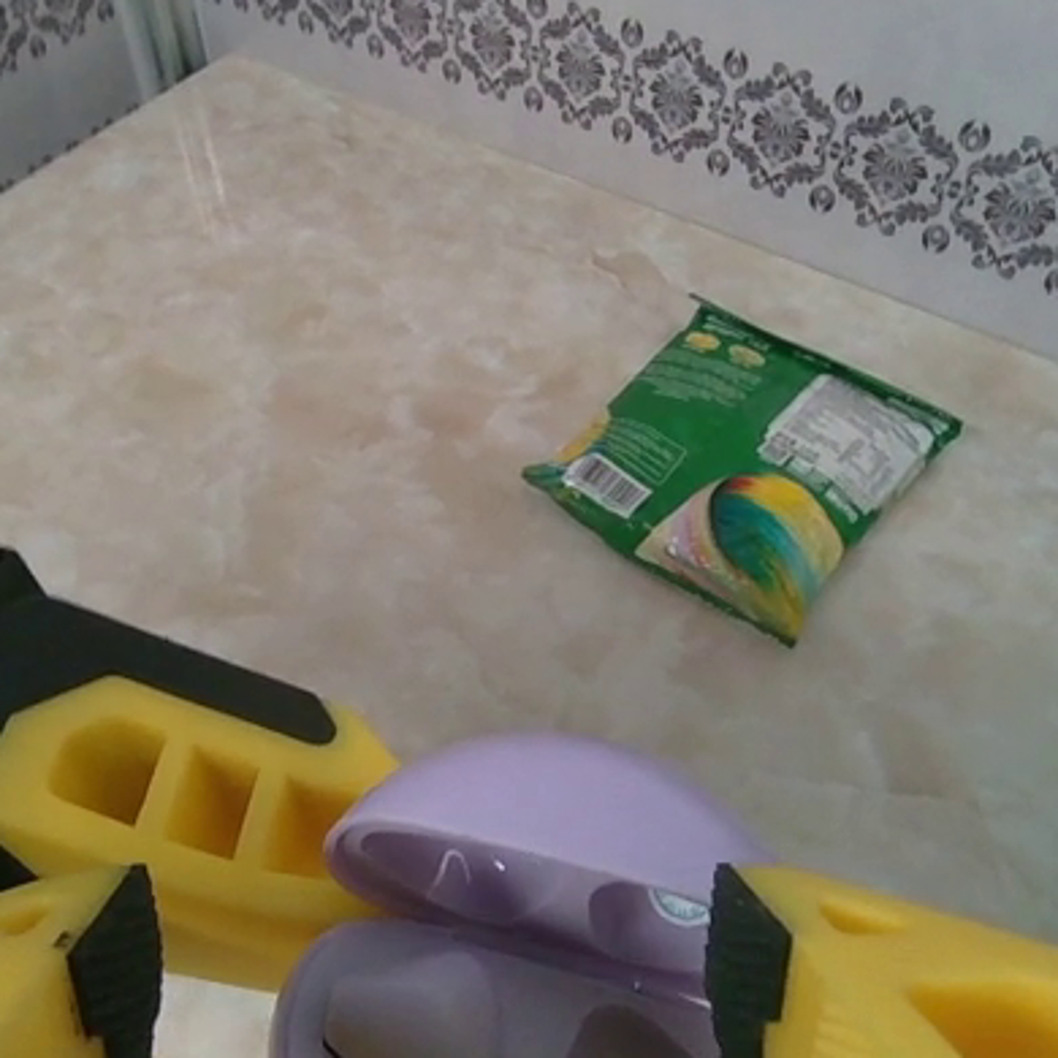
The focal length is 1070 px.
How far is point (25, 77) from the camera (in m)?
0.711
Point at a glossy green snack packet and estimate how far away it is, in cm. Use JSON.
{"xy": [744, 462], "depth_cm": 45.6}
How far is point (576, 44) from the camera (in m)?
0.583
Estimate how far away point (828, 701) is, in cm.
41.5
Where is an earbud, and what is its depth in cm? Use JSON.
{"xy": [413, 1026], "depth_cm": 9.7}
